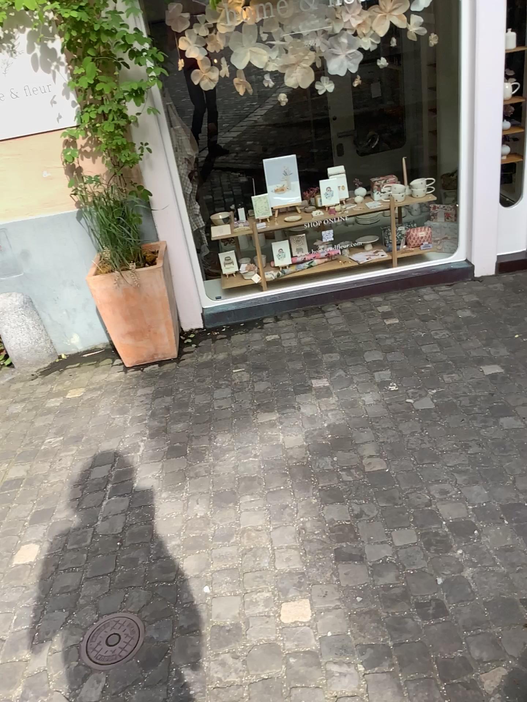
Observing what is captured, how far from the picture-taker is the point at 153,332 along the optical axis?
3385 millimetres

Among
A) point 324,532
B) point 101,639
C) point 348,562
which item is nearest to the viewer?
point 101,639

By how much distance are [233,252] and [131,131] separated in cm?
121

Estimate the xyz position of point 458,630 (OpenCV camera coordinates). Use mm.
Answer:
(554, 812, 1648)

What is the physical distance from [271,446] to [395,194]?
219cm

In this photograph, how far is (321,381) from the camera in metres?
3.01

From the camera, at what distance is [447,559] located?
188cm

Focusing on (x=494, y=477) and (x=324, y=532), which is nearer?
(x=324, y=532)

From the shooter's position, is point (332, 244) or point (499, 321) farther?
point (332, 244)

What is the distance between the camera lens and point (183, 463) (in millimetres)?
2518

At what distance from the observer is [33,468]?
2697 mm

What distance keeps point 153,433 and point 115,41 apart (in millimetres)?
1873

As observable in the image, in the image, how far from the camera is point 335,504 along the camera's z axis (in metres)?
2.16

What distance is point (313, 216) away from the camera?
3963 millimetres

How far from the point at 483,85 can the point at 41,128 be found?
8.13 ft

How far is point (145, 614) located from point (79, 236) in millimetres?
2371

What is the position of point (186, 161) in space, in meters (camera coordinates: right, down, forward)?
(-0.61, -1.46, 4.68)

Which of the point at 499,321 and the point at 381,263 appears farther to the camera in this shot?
the point at 381,263

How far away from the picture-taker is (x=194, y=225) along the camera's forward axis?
4578mm

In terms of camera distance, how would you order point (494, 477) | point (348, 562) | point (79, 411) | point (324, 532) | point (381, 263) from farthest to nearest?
point (381, 263), point (79, 411), point (494, 477), point (324, 532), point (348, 562)

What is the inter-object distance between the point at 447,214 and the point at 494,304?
3.81ft

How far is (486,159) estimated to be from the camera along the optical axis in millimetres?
3469

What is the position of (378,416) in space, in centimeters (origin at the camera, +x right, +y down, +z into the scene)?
(53, 33, 266)
